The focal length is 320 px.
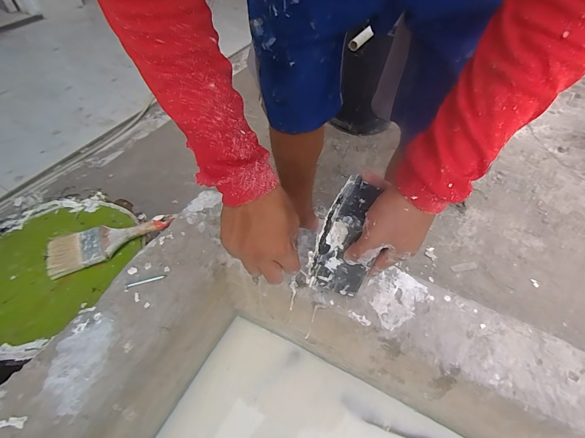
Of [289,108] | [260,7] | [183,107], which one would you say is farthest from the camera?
[289,108]

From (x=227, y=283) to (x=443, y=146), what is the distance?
1.227 ft

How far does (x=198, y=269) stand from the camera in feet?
1.403

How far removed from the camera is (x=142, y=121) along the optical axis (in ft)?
3.603

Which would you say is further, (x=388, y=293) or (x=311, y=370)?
(x=311, y=370)

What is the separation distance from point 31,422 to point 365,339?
14.84 inches

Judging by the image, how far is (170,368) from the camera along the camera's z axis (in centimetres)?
44.2

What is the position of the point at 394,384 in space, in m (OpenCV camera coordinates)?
(0.160, 0.261, 0.495)

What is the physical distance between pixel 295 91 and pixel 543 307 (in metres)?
0.760

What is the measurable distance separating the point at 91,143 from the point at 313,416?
1015 mm

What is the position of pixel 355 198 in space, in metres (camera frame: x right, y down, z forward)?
(0.067, -0.022, 0.336)

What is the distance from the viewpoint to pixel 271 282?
1.184 feet

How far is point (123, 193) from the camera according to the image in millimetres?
892

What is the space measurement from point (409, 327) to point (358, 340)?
0.250 feet

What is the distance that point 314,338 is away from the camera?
0.515 meters

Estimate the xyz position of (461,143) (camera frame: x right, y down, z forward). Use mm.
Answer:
(134, -60, 250)

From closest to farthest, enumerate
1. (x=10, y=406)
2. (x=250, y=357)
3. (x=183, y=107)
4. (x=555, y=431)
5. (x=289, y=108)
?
(x=183, y=107) < (x=10, y=406) < (x=555, y=431) < (x=289, y=108) < (x=250, y=357)

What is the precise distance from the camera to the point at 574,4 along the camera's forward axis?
19.9cm

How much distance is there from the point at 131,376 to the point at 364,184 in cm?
34.1

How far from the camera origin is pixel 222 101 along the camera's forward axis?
0.931 ft

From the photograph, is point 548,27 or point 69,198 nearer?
point 548,27

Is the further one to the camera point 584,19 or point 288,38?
point 288,38

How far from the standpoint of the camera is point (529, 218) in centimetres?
92.5
